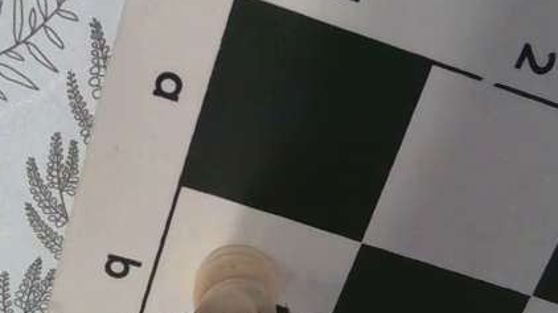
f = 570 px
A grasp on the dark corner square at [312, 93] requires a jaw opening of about 0.037 m.
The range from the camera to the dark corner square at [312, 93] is 0.103 m.
